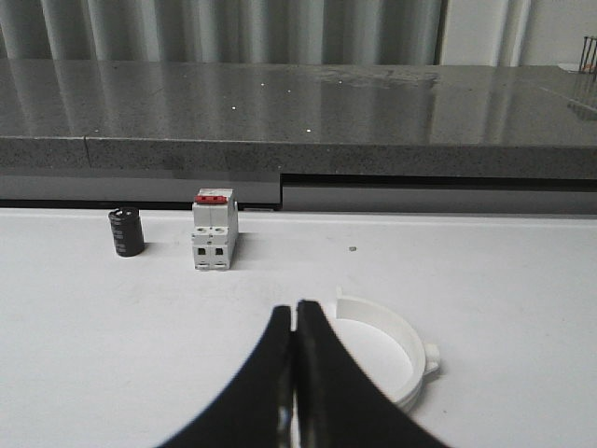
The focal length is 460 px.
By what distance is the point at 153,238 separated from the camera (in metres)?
0.533

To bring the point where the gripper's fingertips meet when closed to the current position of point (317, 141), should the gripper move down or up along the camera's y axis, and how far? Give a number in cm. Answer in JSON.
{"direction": "up", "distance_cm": 11.7}

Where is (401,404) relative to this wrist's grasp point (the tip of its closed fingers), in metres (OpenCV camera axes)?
(0.067, 0.095, 0.189)

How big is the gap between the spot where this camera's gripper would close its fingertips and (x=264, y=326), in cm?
29.0

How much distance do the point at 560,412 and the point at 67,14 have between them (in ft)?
3.778

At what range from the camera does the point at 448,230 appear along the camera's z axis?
0.552m

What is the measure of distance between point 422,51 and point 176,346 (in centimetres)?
92.2

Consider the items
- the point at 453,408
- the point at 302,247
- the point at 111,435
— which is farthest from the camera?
the point at 302,247

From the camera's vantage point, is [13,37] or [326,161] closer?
[326,161]

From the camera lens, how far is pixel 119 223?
18.75 inches

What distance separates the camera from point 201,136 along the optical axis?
555 millimetres

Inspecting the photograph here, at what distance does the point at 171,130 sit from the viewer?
578 mm

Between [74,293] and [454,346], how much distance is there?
0.346 meters

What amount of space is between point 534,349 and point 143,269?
367 millimetres

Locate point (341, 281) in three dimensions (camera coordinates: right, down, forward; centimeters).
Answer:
(4.6, 6.8, 45.6)

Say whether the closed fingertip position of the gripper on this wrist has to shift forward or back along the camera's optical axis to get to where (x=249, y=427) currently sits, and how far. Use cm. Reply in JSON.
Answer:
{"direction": "back", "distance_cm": 5.2}

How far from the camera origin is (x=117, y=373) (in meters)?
0.348

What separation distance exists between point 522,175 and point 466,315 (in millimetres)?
222

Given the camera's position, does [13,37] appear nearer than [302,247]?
No

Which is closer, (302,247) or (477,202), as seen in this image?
(302,247)

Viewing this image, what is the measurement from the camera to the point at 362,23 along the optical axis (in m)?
1.018

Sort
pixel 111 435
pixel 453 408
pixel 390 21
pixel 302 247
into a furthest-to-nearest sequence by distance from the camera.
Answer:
1. pixel 390 21
2. pixel 302 247
3. pixel 453 408
4. pixel 111 435

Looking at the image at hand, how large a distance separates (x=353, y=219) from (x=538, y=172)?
0.728 feet

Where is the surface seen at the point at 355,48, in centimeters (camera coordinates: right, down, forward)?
(13.7, -37.5, 104.9)

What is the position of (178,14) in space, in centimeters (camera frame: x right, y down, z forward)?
(-26.2, -44.5, 103.7)

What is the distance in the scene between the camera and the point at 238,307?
1.375 feet

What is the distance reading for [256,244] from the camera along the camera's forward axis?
52.0 cm
